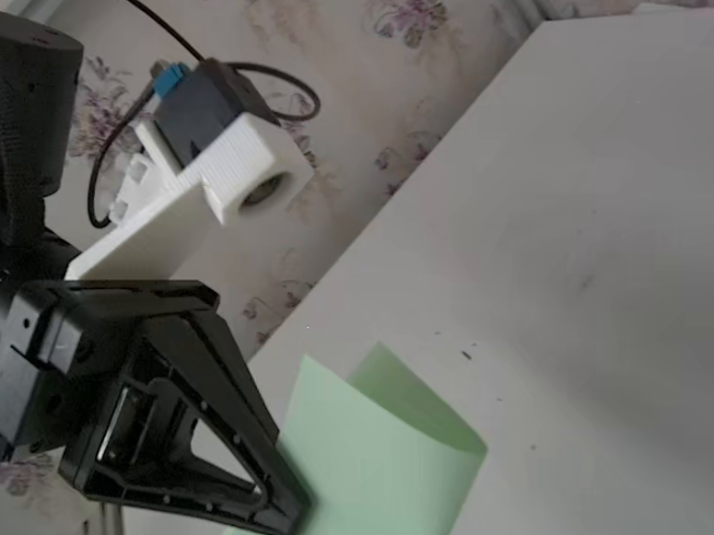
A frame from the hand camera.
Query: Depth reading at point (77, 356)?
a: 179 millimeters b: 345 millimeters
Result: a
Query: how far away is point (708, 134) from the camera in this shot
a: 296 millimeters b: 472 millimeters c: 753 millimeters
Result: b
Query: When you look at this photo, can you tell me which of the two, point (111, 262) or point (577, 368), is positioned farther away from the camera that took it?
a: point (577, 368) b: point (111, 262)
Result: a
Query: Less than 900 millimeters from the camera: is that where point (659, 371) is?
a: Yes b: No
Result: a
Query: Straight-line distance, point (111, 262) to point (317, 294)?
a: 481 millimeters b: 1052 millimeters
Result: a
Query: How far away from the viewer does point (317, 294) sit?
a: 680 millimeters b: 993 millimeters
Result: a
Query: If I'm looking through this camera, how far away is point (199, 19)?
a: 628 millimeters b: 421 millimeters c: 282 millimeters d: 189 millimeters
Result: a
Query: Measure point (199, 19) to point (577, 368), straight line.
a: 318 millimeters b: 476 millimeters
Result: b
